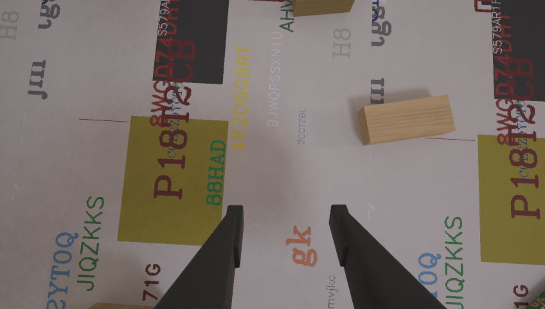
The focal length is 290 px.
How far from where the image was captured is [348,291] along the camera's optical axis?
0.183 meters

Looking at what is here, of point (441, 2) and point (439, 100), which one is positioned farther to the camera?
point (441, 2)

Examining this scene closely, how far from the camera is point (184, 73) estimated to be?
19.9cm

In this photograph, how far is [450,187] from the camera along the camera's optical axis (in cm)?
19.1

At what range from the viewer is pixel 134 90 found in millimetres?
198

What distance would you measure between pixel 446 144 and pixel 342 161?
0.072 metres

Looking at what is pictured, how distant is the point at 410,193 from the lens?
190 mm

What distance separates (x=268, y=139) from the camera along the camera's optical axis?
0.194 meters

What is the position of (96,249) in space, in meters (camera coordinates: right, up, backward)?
(-0.114, -0.061, -0.186)

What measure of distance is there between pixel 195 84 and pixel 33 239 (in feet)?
0.476

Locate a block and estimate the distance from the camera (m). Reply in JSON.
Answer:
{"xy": [405, 120], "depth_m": 0.181}

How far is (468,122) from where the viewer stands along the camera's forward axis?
195 mm

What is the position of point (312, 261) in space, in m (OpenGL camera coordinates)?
(0.025, -0.069, -0.185)

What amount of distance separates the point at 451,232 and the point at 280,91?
5.72 inches

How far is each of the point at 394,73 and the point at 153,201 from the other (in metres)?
0.185

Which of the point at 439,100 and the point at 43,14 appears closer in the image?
the point at 439,100

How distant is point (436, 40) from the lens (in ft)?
0.662
